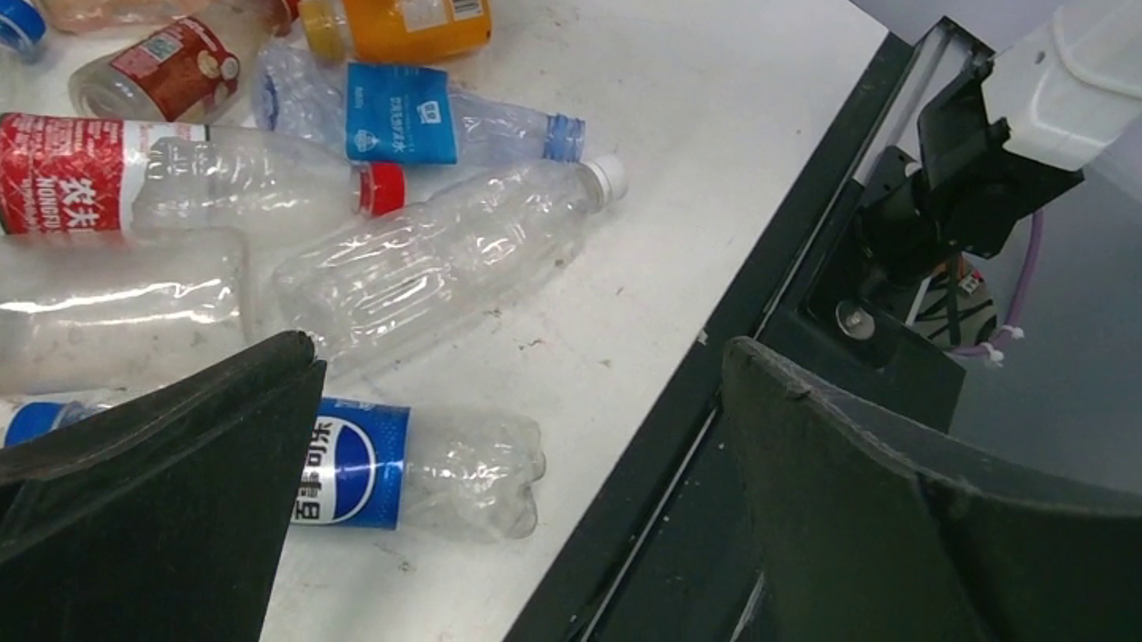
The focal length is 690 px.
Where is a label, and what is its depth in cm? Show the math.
Position in the image: (402, 130)
Endpoints: (348, 111), (451, 115)
Apparent span = sqrt((451 - 348)^2 + (115 - 111)^2) = 103 px
Physical span: about 6.0 cm
Depth = focal length * physical span / apparent span = 690 * 6.0 / 103 = 40.2 cm
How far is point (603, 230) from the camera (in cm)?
45.2
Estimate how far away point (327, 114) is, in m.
0.40
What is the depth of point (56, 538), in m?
0.07
